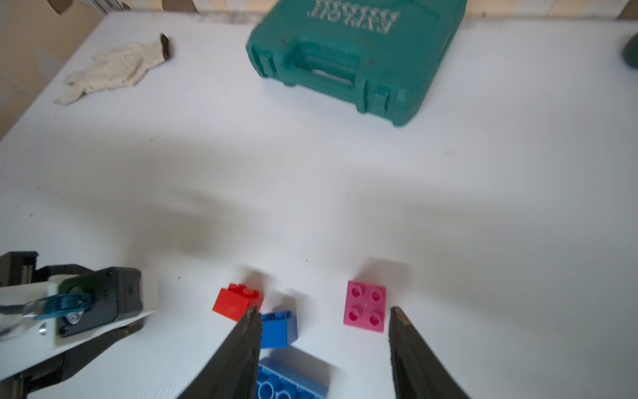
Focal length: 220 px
how much to nudge the hand left or right for the pink brick at (364, 306)
Measure in cm. Roughly is fine. Answer in JSON. Use signs: + is right. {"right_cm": 3}
remaining end effector advance to the long blue brick at (289, 381) (cm)? Roughly is fine. Answer in JSON. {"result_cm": 4}
Would the gripper still be short of the red brick at (236, 303) after advancing 5 centimeters in the direction it points? Answer in JSON. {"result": true}
